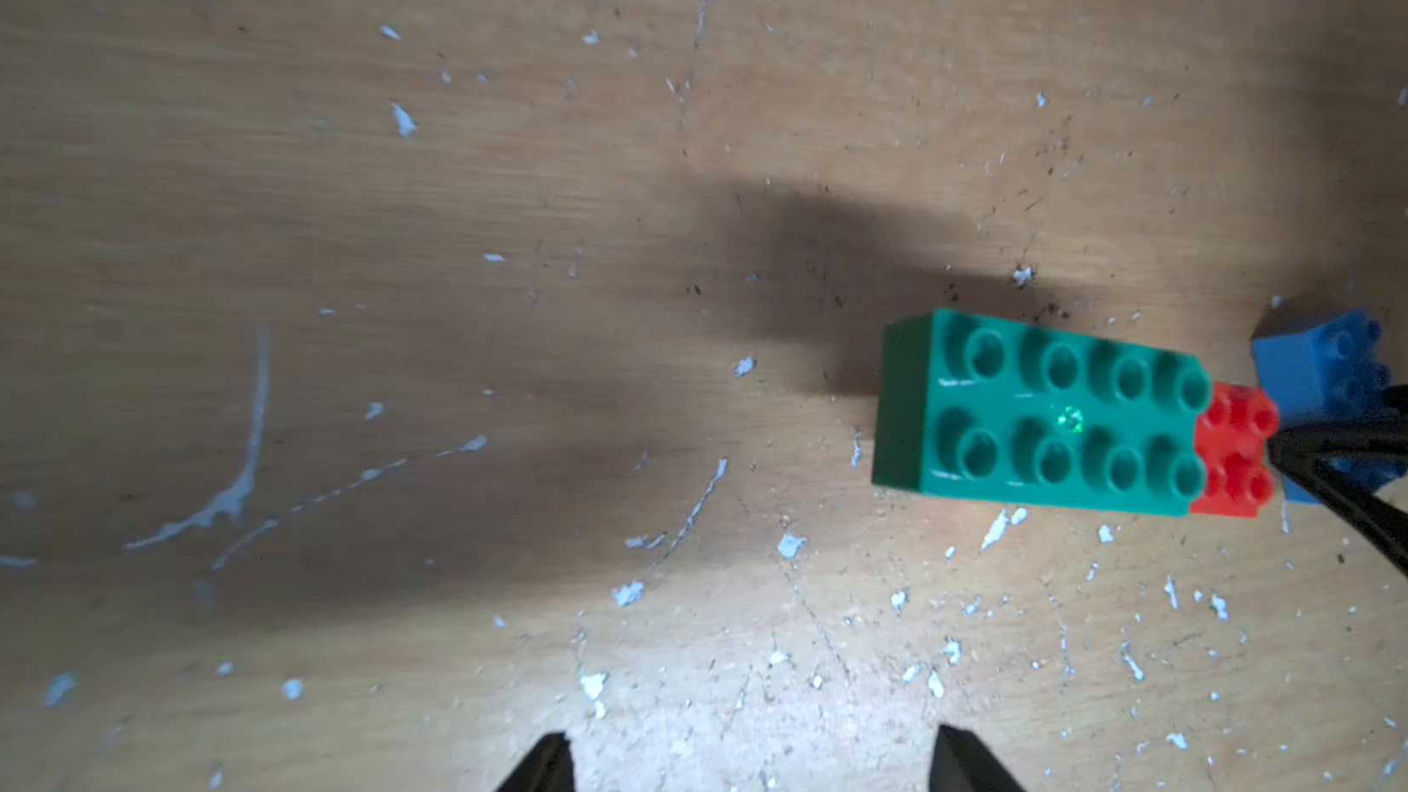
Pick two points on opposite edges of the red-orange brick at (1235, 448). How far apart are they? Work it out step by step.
True size: about 3.2 cm
Opposite edges: (1232, 517), (1239, 386)
Size in pixels = sqrt((1239 - 1232)^2 + (517 - 386)^2) = 131 px
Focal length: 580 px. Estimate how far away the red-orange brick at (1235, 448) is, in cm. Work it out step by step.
Depth = focal length * true size / size in pixels = 580 * 3.2 / 131 = 14.2 cm
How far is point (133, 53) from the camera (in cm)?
13.3
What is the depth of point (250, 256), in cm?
14.0
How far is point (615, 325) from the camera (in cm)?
16.2
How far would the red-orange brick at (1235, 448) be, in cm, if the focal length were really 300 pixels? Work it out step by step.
Depth = focal length * true size / size in pixels = 300 * 3.2 / 131 = 7.3 cm
